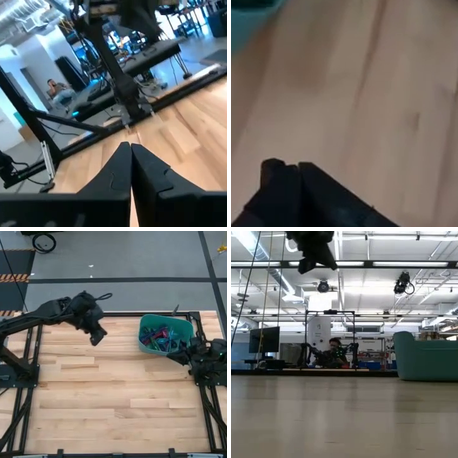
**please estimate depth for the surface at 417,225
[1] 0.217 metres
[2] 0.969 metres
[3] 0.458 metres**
3

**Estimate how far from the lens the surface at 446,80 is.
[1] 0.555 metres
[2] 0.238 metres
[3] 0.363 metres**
1

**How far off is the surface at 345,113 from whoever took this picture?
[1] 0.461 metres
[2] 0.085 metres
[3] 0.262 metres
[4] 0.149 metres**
1

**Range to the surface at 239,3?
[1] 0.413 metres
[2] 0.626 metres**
1

